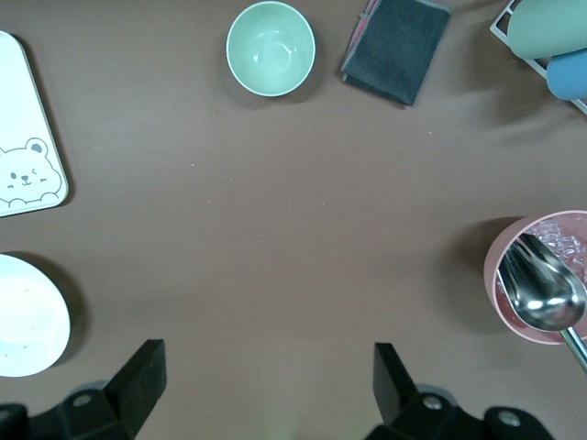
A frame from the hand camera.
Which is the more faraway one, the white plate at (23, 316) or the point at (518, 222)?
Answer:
the white plate at (23, 316)
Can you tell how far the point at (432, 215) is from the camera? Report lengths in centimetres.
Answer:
57.1 centimetres
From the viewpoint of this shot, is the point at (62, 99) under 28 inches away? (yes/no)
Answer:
yes
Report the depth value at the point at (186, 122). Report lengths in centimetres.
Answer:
55.1 centimetres
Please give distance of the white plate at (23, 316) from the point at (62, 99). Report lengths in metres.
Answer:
0.383 metres
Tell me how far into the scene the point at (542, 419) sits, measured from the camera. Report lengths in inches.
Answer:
25.3 inches
